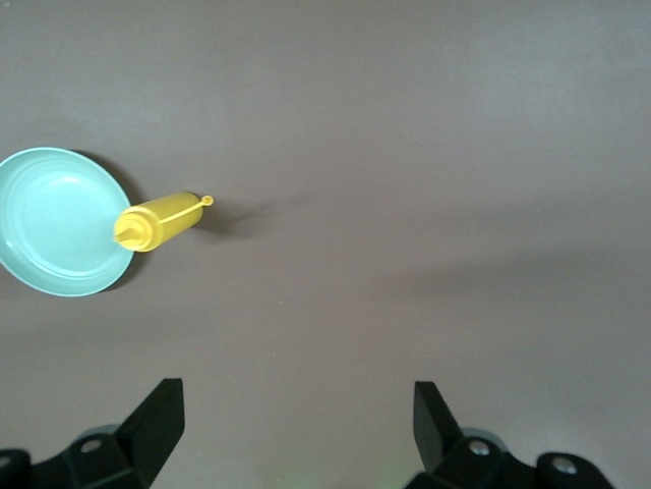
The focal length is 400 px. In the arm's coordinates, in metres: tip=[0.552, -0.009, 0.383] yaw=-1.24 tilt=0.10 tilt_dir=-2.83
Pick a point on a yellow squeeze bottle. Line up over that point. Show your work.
Yellow squeeze bottle: at (150, 223)
Going straight down, the gripper lands at: (317, 228)
Gap right in the picture ≈ -0.161 m
Gap up in the picture ≈ 0.034 m
Picture right, in the arm's axes = (cos(yaw), sin(yaw)) = (cos(-1.24), sin(-1.24)) = (0.325, -0.946)
Picture up, in the arm's axes = (-sin(yaw), cos(yaw)) = (0.946, 0.325)
Move = gap right · picture right + gap up · picture up = -0.161 · (0.325, -0.946) + 0.034 · (0.946, 0.325) = (-0.020, 0.163) m
Target = tip + move = (0.552, -0.009) + (-0.020, 0.163) = (0.532, 0.154) m
Distance to move = √((-0.020)² + 0.163²) = 0.164 m
Lined up before the move (within 0.02 m)? 0.164 ≥ 0.02, so no
